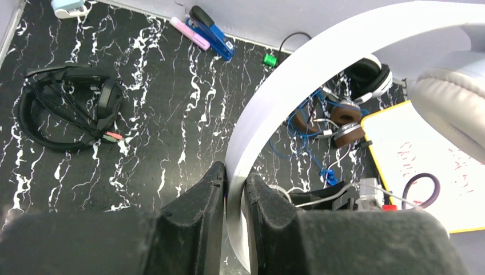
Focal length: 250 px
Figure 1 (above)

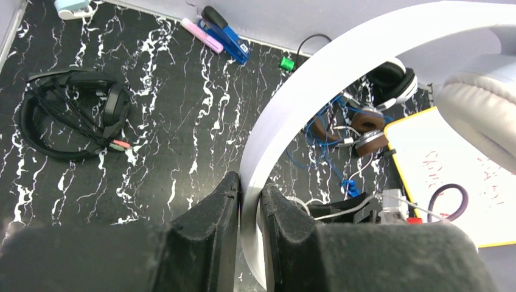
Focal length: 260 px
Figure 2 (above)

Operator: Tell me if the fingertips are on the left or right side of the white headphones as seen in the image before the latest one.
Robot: left
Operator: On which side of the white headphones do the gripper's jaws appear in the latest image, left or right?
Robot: left
